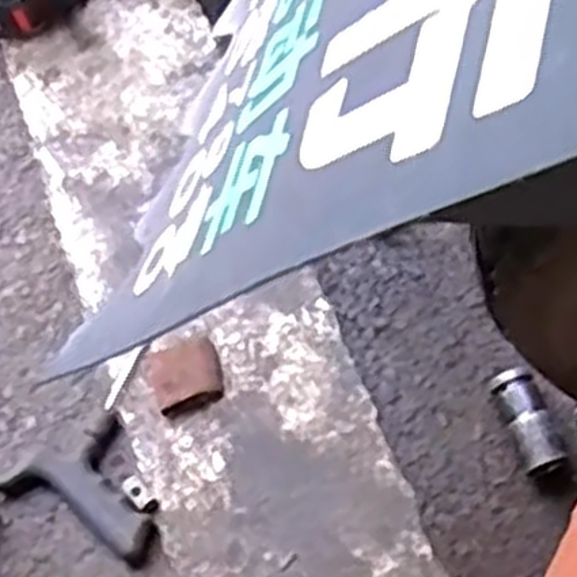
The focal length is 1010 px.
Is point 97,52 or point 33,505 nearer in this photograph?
point 33,505

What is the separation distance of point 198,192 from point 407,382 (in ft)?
0.623

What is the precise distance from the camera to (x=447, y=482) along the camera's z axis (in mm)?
610

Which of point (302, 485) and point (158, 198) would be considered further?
point (158, 198)

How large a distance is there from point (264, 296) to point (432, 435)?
141 millimetres

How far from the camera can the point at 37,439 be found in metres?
0.638

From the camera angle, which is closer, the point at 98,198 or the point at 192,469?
the point at 192,469

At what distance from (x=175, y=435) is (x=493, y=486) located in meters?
0.198

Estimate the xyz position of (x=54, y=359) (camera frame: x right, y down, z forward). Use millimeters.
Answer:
(-152, 46, 658)

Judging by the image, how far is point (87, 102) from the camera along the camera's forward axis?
2.410ft

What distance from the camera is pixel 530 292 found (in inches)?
13.88

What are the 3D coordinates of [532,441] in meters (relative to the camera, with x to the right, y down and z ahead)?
(0.144, 0.090, 0.589)

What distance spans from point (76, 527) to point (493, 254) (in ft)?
1.195

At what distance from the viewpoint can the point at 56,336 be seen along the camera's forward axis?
0.666 m

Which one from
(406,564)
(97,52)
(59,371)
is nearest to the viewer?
(406,564)

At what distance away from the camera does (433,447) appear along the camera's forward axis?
0.619 metres

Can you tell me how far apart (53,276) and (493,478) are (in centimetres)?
31.7

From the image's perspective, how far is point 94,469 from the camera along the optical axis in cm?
61.7

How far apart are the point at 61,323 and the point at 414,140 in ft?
0.866

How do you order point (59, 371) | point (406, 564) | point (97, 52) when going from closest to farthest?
point (406, 564), point (59, 371), point (97, 52)

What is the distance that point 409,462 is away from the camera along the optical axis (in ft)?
2.024

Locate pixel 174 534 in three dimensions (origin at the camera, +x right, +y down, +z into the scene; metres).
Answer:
(-0.068, 0.147, 0.604)

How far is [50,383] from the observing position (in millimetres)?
651
